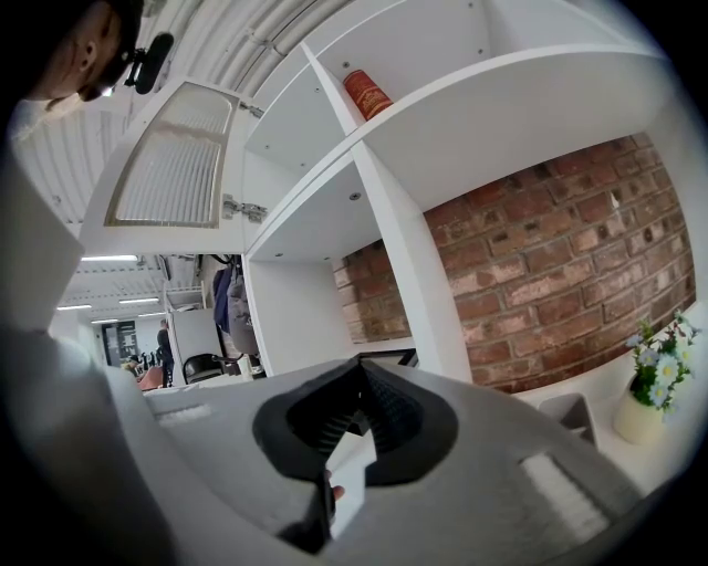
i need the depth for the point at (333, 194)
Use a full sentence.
From the viewpoint of this photo, the point at (333, 194) is 0.186m away.

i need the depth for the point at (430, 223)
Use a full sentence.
From the viewpoint of this photo, the point at (430, 223) is 0.385m away.

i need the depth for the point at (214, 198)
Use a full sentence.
From the viewpoint of this photo, the point at (214, 198) is 0.261m away.

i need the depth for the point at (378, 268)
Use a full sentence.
From the viewpoint of this photo, the point at (378, 268) is 0.479m away.

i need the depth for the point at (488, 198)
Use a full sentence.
From the viewpoint of this photo, the point at (488, 198) is 0.302m away.

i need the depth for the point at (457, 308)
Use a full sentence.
From the viewpoint of this photo, the point at (457, 308) is 0.361m away.

